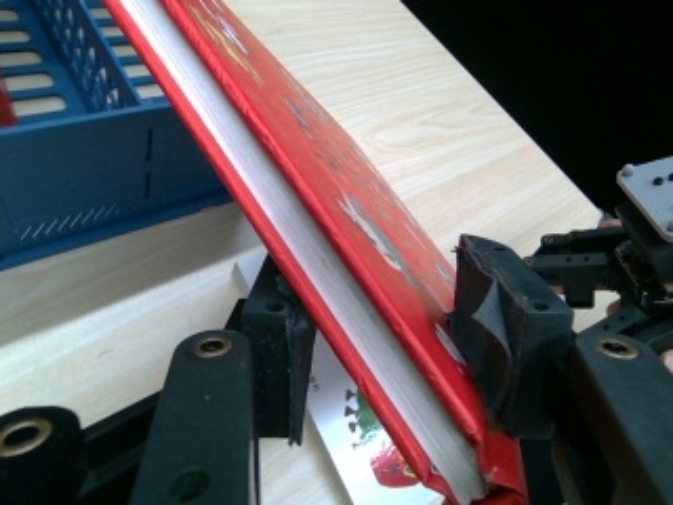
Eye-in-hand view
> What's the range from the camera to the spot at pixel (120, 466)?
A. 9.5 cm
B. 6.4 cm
B
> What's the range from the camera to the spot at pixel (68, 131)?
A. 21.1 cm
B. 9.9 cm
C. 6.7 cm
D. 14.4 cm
A
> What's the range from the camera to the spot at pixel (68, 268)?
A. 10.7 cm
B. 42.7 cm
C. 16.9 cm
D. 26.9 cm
D
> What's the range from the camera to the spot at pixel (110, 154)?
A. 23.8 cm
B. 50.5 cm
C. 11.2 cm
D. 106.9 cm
A
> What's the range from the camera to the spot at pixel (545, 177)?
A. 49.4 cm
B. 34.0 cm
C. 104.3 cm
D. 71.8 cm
A
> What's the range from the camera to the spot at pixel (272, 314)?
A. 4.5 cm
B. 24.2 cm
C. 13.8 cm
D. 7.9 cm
D
